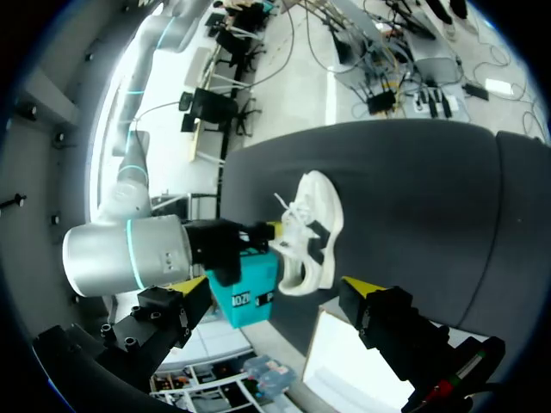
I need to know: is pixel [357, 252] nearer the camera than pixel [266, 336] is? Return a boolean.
True
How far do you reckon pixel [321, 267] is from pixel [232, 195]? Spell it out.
Sixty-eight centimetres.
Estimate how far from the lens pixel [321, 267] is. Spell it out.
Thirty-nine centimetres.
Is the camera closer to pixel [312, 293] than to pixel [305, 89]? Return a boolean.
True
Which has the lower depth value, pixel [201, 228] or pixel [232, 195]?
Pixel [201, 228].
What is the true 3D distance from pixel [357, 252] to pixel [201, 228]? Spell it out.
Thirty-one centimetres.
